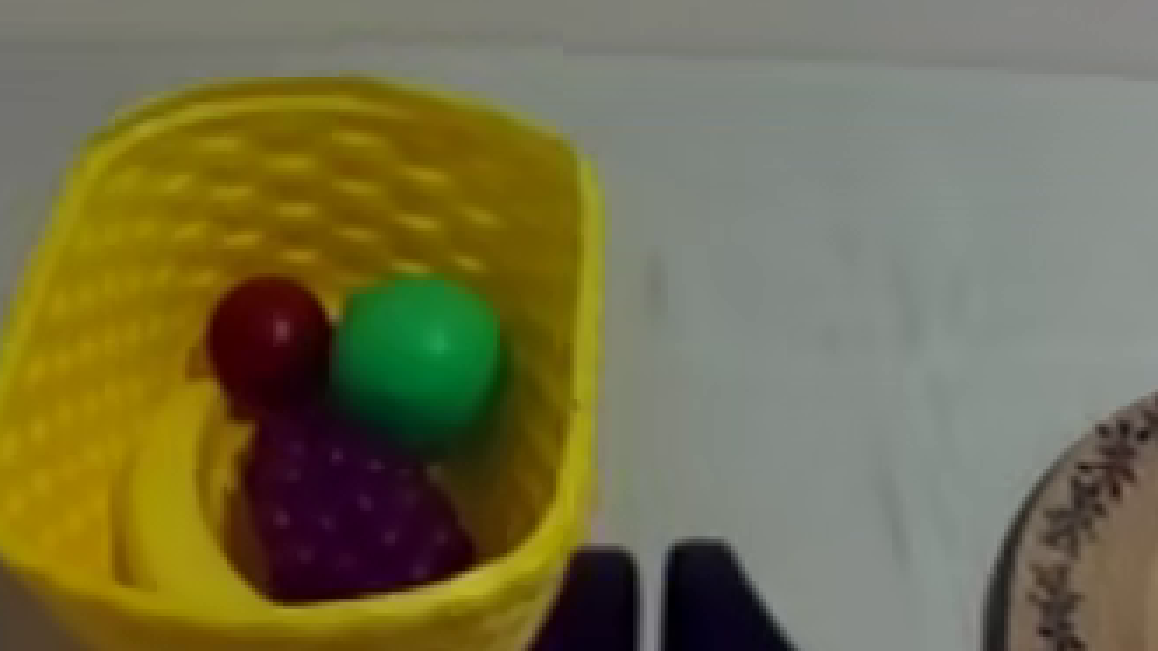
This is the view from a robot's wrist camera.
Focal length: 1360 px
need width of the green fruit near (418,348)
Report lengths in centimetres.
~5.8 cm
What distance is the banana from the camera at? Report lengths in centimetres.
~44.7 cm
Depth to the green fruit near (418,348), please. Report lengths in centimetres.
~46.6 cm
